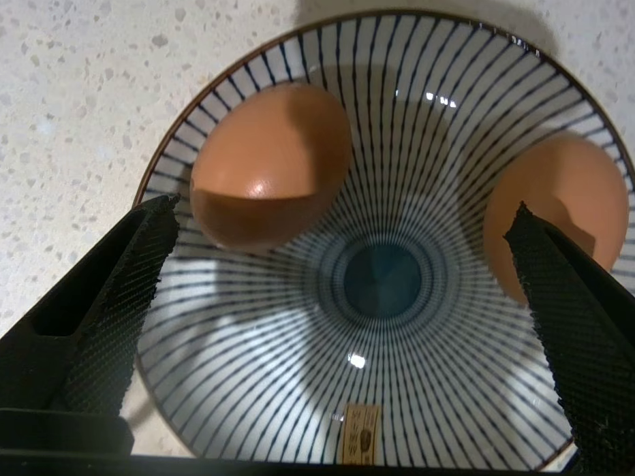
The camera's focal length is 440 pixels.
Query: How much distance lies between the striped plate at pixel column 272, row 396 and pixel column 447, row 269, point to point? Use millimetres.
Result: 87 mm
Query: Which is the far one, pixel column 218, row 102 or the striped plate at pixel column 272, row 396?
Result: The striped plate at pixel column 272, row 396
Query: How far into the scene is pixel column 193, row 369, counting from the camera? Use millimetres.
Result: 164 mm
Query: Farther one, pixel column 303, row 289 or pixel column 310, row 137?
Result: Pixel column 303, row 289
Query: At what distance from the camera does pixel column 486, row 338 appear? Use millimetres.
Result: 180 mm
